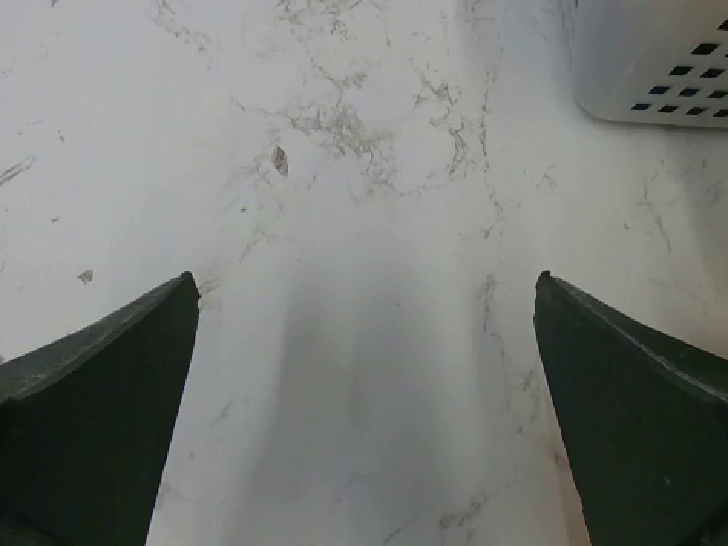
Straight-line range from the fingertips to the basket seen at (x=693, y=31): 12.3 centimetres.
